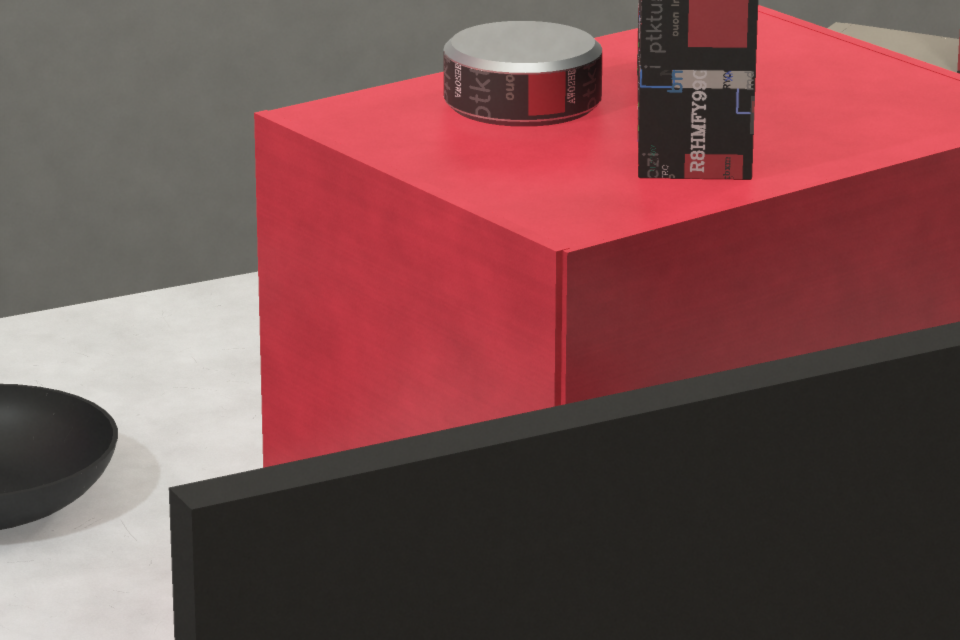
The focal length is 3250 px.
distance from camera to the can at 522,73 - 1.70 metres
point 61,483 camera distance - 1.81 metres
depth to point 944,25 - 4.79 metres
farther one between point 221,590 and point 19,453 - Point 19,453
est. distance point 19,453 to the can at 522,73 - 0.43 metres
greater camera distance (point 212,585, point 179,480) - Point 179,480
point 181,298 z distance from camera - 2.19 metres
